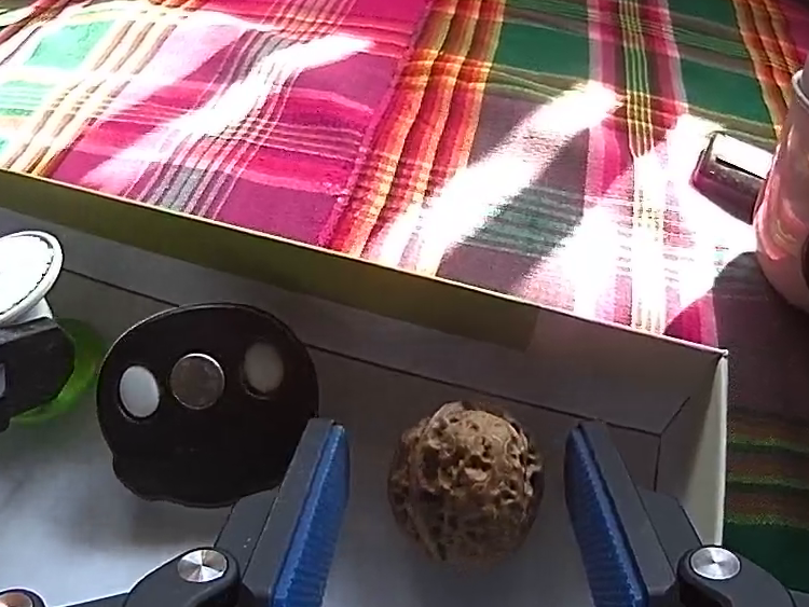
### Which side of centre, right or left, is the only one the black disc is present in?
Left

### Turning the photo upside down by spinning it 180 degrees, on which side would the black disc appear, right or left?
Right

